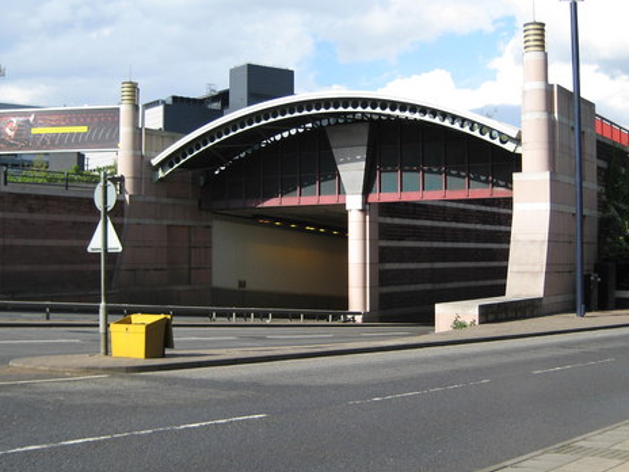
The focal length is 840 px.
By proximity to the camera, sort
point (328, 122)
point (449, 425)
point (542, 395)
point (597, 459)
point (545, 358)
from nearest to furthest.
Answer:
point (597, 459)
point (449, 425)
point (542, 395)
point (545, 358)
point (328, 122)

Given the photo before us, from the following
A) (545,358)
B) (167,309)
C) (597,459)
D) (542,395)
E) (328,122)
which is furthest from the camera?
(328,122)

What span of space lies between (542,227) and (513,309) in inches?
176

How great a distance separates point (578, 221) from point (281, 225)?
924 inches

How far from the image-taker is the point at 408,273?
51.5 meters

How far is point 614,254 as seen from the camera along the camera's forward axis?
39803 mm

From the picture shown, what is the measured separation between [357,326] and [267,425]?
101ft

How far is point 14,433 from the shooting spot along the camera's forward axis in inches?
362

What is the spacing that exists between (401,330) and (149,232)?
14.7m

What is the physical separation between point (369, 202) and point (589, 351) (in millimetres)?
24169

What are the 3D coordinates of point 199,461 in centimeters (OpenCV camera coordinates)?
(-112, 222, 821)

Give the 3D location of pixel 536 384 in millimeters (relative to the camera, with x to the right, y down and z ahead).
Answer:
(3915, 2622, 14677)

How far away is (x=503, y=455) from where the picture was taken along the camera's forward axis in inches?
353

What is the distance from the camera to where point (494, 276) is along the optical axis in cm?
6338

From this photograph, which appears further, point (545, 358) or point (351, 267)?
point (351, 267)

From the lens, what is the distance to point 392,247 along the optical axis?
49639mm

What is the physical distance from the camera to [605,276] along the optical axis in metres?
38.9

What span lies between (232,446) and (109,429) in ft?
5.34

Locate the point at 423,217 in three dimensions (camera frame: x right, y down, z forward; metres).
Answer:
(7.02, -1.18, 53.69)

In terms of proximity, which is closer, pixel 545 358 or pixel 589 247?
pixel 545 358

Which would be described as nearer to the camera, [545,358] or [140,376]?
[140,376]

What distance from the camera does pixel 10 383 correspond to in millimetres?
12757

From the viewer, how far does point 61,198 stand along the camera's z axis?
129 ft
